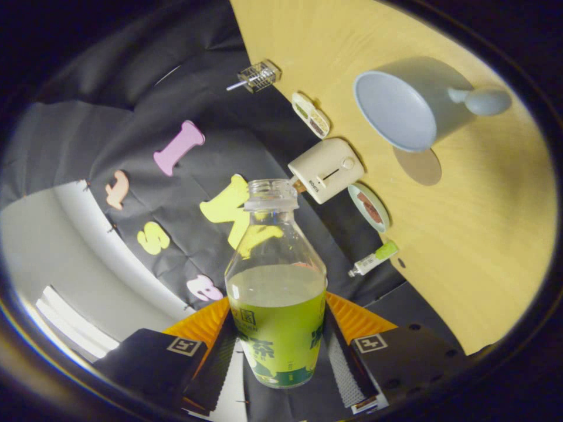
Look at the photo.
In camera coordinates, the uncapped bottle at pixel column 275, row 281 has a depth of 8.9 cm.
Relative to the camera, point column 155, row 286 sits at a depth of 98.6 cm.
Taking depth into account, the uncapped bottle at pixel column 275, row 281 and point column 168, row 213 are 92.4 cm apart.
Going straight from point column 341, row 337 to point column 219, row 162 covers 80.6 cm.
